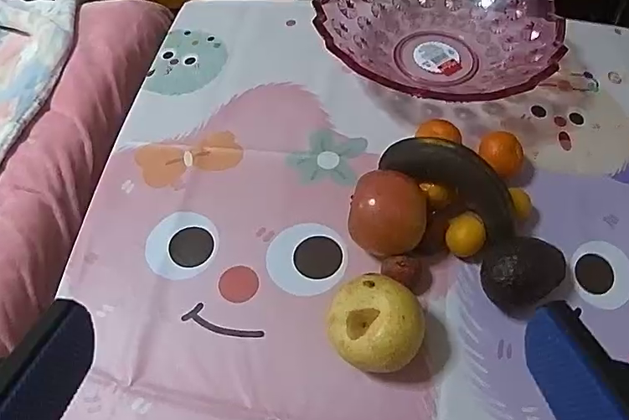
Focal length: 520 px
1. Suppose a coordinate system puts the yellow pear seen at <376, 323> at a higher x than the dark avocado seen at <523, 271>. Toward which image side, right or left, does x increase?
1) left
2) right
1
2. Tapping the dark avocado seen at <523, 271> on its right side as the camera sees it: will that move the dark avocado seen at <523, 271> away from the yellow pear seen at <376, 323>?
1) yes
2) no
2
